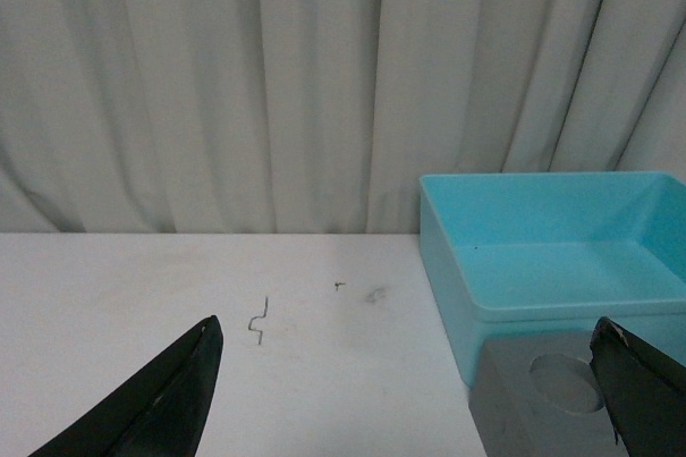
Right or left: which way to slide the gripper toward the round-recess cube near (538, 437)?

right

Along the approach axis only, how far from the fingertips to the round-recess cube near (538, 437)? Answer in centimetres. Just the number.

9.5

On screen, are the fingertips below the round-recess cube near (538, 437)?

no

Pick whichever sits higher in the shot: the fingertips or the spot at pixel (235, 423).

the fingertips

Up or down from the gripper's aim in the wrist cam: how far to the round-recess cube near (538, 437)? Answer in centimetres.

down 17.8

